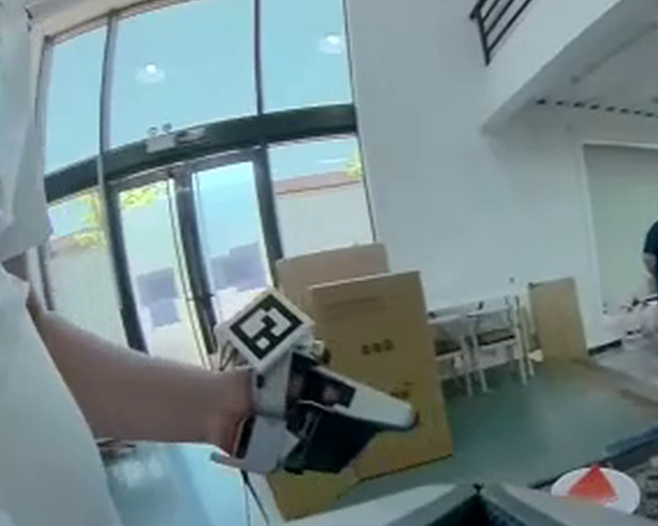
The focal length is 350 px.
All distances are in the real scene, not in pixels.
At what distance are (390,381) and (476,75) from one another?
327.3cm

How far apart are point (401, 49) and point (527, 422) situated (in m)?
3.700

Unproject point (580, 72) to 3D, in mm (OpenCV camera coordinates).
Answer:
(2048, -1854, 2459)

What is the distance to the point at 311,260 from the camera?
8.262 feet

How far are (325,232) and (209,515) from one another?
2.625 metres

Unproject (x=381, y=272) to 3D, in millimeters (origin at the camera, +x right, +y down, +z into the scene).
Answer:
(351, 61, 2456)

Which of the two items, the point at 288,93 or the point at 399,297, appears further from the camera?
the point at 288,93

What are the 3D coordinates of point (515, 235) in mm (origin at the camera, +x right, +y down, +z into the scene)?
(1879, -342, 3292)

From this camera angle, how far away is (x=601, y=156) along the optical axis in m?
3.308

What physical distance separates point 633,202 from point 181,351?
5.496m

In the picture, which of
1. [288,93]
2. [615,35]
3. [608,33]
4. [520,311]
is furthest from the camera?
[288,93]

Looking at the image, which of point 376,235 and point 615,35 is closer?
point 615,35

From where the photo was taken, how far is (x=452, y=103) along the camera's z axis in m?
3.374

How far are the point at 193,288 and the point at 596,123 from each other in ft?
15.805

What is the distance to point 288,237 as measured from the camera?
372.5cm

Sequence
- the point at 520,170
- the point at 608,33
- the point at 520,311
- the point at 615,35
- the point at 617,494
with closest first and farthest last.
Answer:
the point at 617,494 < the point at 608,33 < the point at 615,35 < the point at 520,311 < the point at 520,170

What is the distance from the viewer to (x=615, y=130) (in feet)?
10.625

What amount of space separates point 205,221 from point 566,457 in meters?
3.703

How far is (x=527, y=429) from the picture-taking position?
1764 mm

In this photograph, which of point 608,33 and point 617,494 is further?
point 608,33

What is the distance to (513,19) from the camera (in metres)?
2.665

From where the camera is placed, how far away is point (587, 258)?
3.206 m

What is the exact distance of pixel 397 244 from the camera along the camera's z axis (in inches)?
134.69
